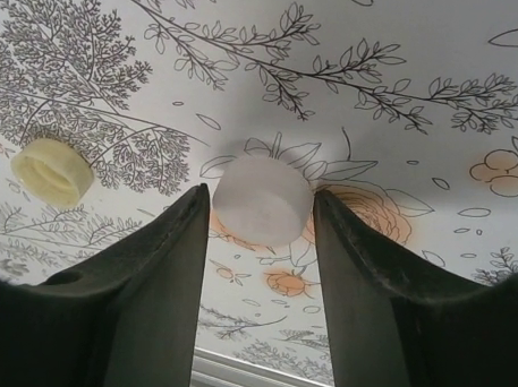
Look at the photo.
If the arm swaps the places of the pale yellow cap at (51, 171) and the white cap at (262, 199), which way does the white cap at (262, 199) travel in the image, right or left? left
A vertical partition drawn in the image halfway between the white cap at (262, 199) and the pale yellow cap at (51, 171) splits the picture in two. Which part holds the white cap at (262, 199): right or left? right
